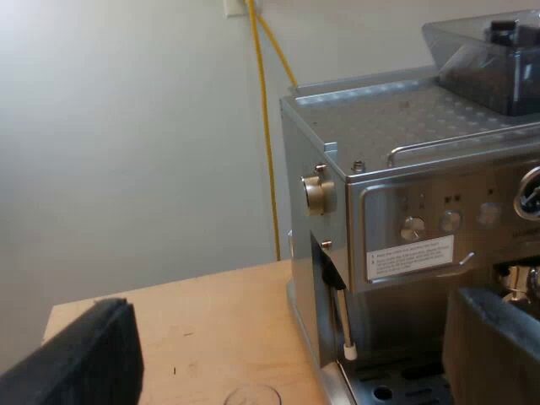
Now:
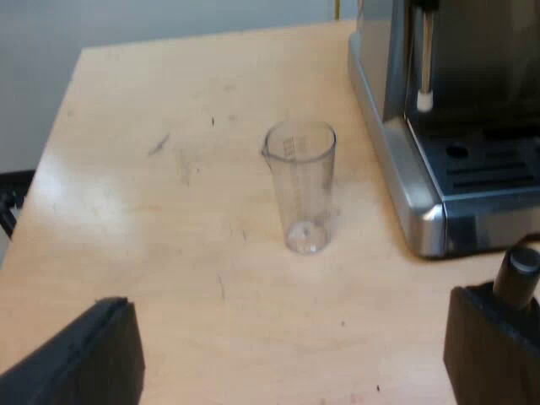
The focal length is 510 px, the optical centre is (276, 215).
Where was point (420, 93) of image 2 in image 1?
[345, 346]
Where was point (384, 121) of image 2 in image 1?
[321, 367]
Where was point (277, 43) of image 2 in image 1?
[227, 287]
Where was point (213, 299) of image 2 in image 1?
out of view
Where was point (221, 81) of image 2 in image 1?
[180, 328]
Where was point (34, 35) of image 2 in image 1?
out of view
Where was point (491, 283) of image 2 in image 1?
out of view
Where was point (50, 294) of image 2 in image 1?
out of view
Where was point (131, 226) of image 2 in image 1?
out of view
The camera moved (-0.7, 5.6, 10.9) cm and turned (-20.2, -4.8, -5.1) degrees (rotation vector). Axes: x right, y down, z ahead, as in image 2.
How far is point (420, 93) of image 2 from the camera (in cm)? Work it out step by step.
Same point in image 1: (345, 346)
Lens distortion: small
Corrected for the turn = (345, 346) rotated by (20.2, 4.8, 5.1) degrees = (383, 171)
Shift in y = 171 − 93 = 78 px
Pixels from centre = 171 − 215 = -44 px
Depth = (focal length × move down − pixels from centre × move ahead) ÷ shift = (510 × 5.6 − (-44) × 10.9) ÷ 78 = (2856 − (-479.6)) ÷ 78 = 3335.6 ÷ 78 = 42.8 cm
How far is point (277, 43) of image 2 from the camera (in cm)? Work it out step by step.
Same point in image 1: (227, 287)
Lens distortion: small
Corrected for the turn = (227, 287) rotated by (20.2, 4.8, 5.1) degrees = (272, 102)
Shift in y = 102 − 43 = 59 px
Pixels from centre = 102 − 215 = -113 px
Depth = (focal length × move down − pixels from centre × move ahead) ÷ shift = (510 × 5.6 − (-113) × 10.9) ÷ 59 = (2856 − (-1231.7)) ÷ 59 = 4087.7 ÷ 59 = 69.3 cm
